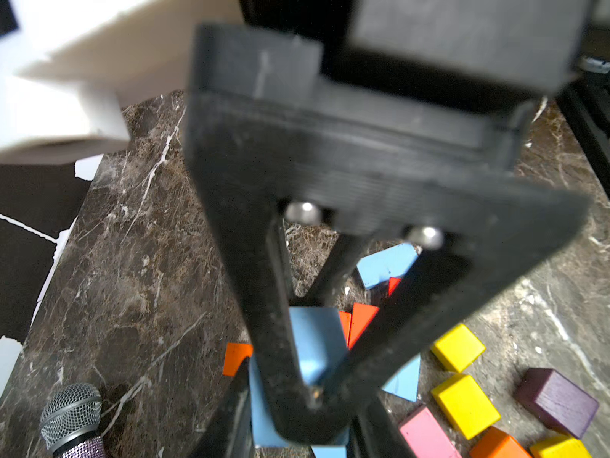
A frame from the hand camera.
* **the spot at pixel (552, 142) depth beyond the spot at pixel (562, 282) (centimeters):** 5.4
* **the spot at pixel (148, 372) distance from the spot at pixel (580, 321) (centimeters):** 42.5
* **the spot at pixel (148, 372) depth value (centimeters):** 28.9
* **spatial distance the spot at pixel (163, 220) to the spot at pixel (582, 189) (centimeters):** 50.5
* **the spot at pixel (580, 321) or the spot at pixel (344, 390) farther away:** spot at pixel (580, 321)
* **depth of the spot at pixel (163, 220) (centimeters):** 37.4
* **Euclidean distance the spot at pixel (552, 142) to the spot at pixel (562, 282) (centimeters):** 15.3
